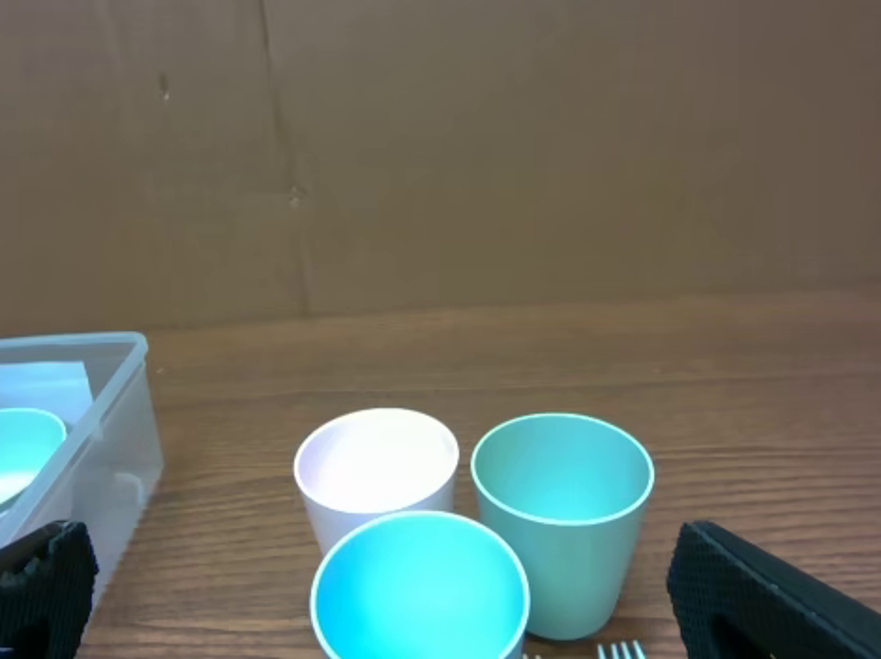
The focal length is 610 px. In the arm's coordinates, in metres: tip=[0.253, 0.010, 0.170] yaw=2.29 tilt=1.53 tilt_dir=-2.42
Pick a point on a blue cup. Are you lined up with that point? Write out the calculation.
Blue cup: pixel (422, 583)
Spot straight below the gripper: below the image
Gap right in the image ≈ 0.008 m
Gap up in the image ≈ 0.110 m
Image right, in the arm's axes = (cos(yaw), sin(yaw)) = (cos(2.29), sin(2.29)) = (-0.659, 0.752)
Image up, in the arm's axes = (-sin(yaw), cos(yaw)) = (-0.752, -0.659)
Move = gap right × image right + gap up × image up = 0.008 × (-0.659, 0.752) + 0.110 × (-0.752, -0.659) = (-0.088, -0.066) m
New position = tip + move = (0.253, 0.010) + (-0.088, -0.066) = (0.165, -0.056) m
Distance to move = √((-0.088)² + (-0.066)²) = 0.110 m
Lined up (within 0.02 m)? 0.110 ≥ 0.02, so no
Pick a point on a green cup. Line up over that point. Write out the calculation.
Green cup: pixel (559, 467)
Spot straight below the gripper: below the image
Gap right in the image ≈ 0.081 m
Gap up in the image ≈ 0.175 m
Image right, in the arm's axes = (cos(yaw), sin(yaw)) = (cos(2.29), sin(2.29)) = (-0.659, 0.752)
Image up, in the arm's axes = (-sin(yaw), cos(yaw)) = (-0.752, -0.659)
Move = gap right × image right + gap up × image up = 0.081 × (-0.659, 0.752) + 0.175 × (-0.752, -0.659) = (-0.185, -0.054) m
New position = tip + move = (0.253, 0.010) + (-0.185, -0.054) = (0.068, -0.044) m
Distance to move = √((-0.185)² + (-0.054)²) = 0.193 m
Lined up before the move (within 0.02 m)? 0.193 ≥ 0.02, so no
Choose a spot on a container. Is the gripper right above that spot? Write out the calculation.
Container: pixel (72, 375)
Spot straight below the gripper: below the image
Gap right in the image ≈ -0.213 m
Gap up in the image ≈ 0.278 m
Image right, in the arm's axes = (cos(yaw), sin(yaw)) = (cos(2.29), sin(2.29)) = (-0.659, 0.752)
Image up, in the arm's axes = (-sin(yaw), cos(yaw)) = (-0.752, -0.659)
Move = gap right × image right + gap up × image up = -0.213 × (-0.659, 0.752) + 0.278 × (-0.752, -0.659) = (-0.069, -0.343) m
New position = tip + move = (0.253, 0.010) + (-0.069, -0.343) = (0.184, -0.333) m
Distance to move = √((-0.069)² + (-0.343)²) = 0.350 m
Lined up (within 0.02 m)? 0.350 ≥ 0.02, so no
